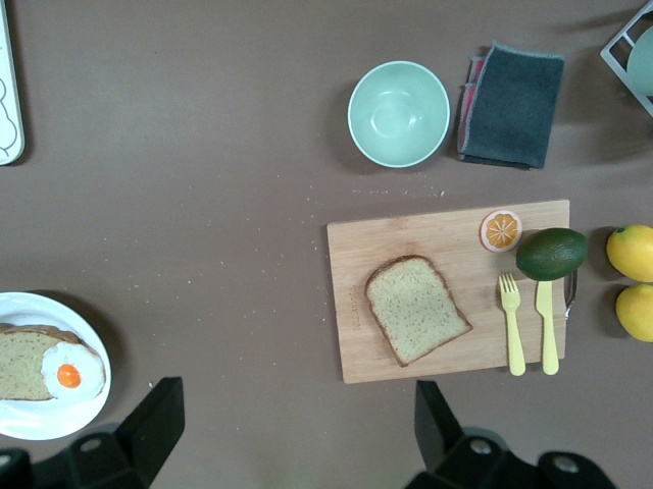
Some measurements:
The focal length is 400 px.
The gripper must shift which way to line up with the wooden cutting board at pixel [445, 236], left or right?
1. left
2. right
2. right
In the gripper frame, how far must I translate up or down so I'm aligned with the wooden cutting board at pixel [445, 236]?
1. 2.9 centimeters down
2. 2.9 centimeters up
2. 2.9 centimeters up
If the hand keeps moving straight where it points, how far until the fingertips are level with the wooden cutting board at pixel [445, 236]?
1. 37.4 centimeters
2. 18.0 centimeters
1. 37.4 centimeters
